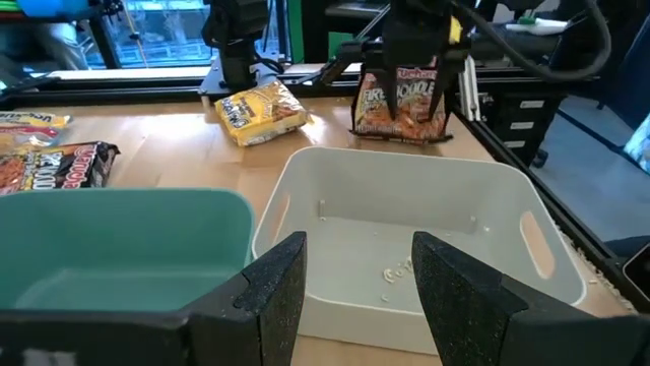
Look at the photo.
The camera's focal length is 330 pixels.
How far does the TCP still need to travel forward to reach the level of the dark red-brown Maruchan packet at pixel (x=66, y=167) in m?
0.233 metres
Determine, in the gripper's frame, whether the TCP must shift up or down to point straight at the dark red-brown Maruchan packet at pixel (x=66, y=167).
Down
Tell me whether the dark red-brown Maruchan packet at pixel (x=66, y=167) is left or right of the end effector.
Left
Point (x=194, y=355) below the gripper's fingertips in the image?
Yes
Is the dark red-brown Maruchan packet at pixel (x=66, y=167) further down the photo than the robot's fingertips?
No
